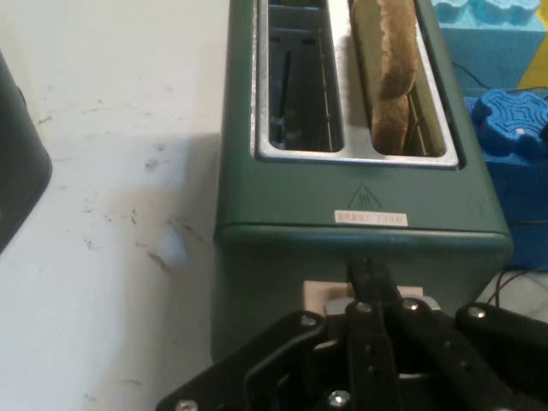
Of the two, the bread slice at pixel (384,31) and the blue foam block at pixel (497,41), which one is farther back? The blue foam block.
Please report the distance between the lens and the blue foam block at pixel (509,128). 0.799 m.
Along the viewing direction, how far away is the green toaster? 0.216 m.
